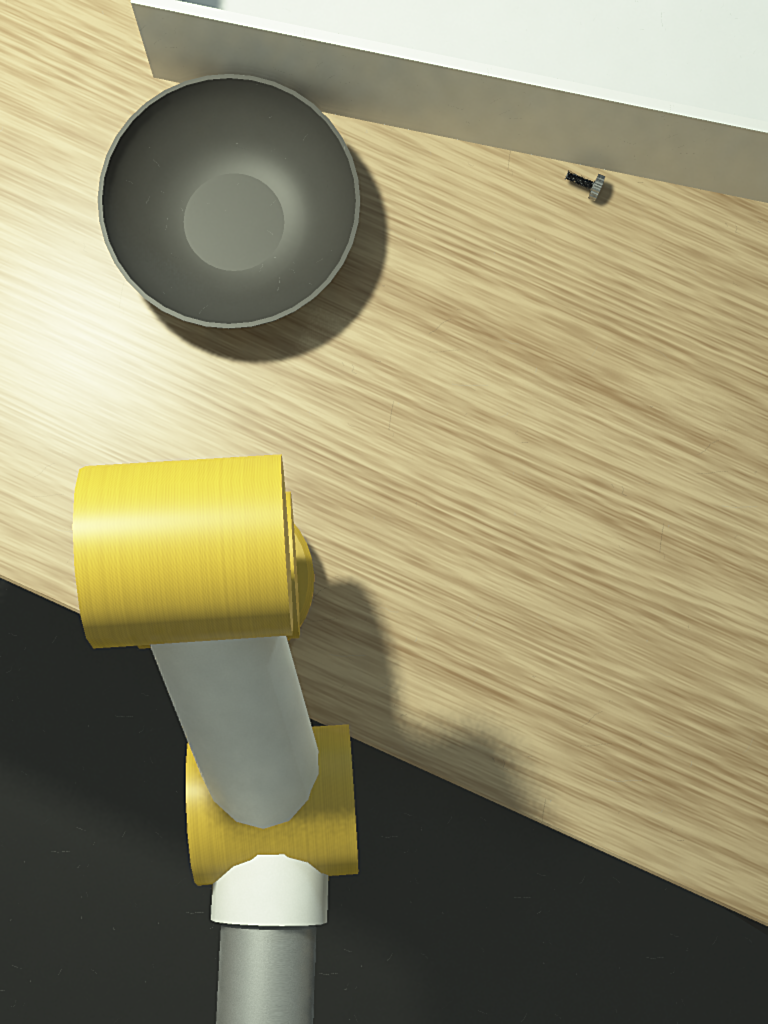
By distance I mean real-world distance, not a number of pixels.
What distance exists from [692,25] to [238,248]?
14.89 inches

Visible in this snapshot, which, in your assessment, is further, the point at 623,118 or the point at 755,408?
the point at 755,408

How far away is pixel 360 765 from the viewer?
174.3 cm

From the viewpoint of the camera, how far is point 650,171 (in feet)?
3.41

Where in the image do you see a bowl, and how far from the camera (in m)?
(228,201), 1.035 m

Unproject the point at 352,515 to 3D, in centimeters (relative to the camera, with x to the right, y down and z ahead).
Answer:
(-2.2, 0.2, 101.8)

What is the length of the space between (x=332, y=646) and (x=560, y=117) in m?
0.40

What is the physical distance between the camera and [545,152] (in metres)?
1.04

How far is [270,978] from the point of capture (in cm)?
83.8

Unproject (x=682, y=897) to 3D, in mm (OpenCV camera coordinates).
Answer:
(364, 470, 1740)

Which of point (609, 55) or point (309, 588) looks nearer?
point (309, 588)

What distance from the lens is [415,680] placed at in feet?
3.31

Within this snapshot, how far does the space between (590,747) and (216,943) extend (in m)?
0.86

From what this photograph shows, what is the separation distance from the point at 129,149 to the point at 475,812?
1.01 metres

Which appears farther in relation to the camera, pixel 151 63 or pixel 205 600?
pixel 151 63

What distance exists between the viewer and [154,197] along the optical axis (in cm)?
102.6

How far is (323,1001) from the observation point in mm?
1712

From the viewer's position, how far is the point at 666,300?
1044 mm
